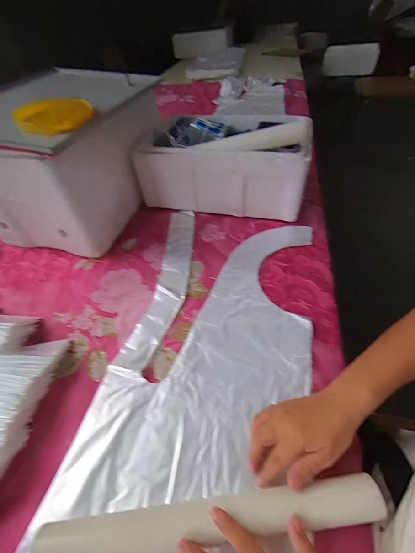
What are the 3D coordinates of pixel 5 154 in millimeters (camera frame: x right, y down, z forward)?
(-323, -195, 414)

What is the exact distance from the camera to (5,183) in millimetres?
463

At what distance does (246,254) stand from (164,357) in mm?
265

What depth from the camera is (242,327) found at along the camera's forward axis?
0.448m

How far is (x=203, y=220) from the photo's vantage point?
644mm

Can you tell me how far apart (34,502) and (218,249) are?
0.491 meters

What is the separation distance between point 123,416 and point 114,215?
16.22 inches

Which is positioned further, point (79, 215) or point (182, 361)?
point (79, 215)

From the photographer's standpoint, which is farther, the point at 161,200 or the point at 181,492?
the point at 161,200

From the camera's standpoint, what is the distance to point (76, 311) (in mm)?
498

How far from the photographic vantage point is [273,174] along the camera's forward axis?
0.546 meters

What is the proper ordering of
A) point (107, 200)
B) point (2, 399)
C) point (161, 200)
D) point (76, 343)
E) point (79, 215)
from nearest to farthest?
1. point (2, 399)
2. point (76, 343)
3. point (79, 215)
4. point (107, 200)
5. point (161, 200)

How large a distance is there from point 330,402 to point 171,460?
21.3 centimetres

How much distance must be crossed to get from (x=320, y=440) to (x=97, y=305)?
0.420 m

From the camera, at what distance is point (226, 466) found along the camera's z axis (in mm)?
326

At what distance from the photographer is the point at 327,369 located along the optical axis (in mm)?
394

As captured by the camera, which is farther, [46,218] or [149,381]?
[46,218]

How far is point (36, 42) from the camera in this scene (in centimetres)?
140.4

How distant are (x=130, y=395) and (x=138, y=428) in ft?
0.158

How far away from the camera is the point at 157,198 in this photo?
65.5cm

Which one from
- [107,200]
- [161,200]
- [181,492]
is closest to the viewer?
[181,492]

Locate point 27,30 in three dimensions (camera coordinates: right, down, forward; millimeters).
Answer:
(-948, -1298, 1369)

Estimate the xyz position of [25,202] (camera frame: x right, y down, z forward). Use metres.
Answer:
(-0.347, -0.141, 0.495)
